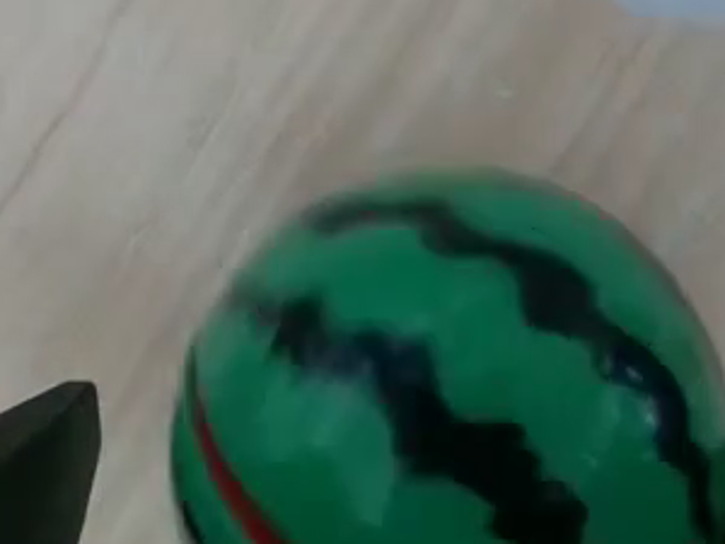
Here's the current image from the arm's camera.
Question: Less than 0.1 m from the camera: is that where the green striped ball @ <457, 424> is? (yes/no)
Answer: Yes

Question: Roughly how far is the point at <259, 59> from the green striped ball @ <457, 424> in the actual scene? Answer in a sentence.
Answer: I'd say 0.066 m.

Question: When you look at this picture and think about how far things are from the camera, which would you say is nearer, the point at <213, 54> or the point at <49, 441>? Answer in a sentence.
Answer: The point at <49, 441> is nearer the lens.

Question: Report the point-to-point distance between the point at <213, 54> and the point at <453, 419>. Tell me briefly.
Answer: Estimated: 0.069 m.

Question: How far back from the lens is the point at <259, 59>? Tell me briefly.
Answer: 0.114 m or so.

